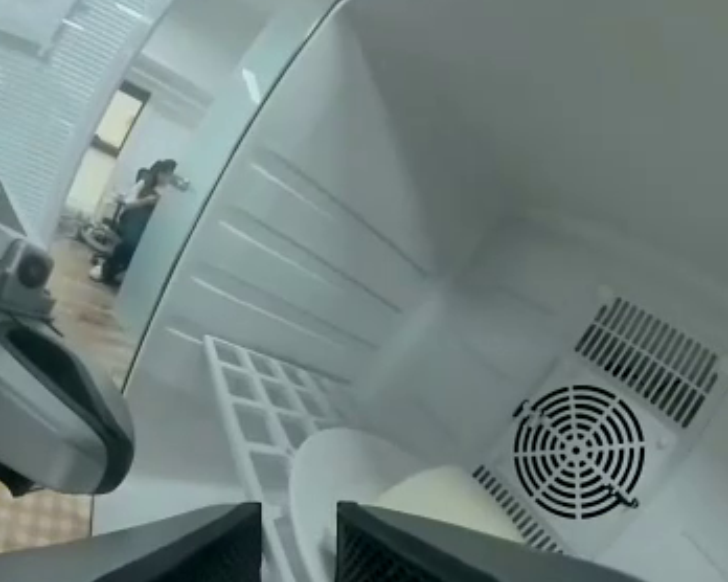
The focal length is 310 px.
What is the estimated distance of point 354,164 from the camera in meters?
0.219

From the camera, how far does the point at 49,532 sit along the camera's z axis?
13.5cm

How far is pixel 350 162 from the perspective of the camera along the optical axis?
0.217m

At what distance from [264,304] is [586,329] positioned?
8.95 inches

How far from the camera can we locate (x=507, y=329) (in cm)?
24.7

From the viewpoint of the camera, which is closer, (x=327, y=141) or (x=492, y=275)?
(x=327, y=141)

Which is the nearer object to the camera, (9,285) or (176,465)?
(9,285)

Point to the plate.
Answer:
(358,476)

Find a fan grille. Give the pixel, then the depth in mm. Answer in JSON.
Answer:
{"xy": [578, 446], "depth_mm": 170}

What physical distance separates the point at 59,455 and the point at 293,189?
18.9 centimetres

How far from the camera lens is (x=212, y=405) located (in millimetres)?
222

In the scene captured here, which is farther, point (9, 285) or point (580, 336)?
point (580, 336)

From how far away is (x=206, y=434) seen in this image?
0.229 meters

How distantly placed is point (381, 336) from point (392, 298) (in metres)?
0.037

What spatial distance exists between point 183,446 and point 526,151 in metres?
0.344

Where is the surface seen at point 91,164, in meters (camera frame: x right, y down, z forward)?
(-2.909, -1.580, 2.708)

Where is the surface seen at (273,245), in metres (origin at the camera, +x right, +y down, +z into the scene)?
(-0.060, -0.031, 0.208)

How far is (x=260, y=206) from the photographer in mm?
195

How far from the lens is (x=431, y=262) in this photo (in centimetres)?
29.0
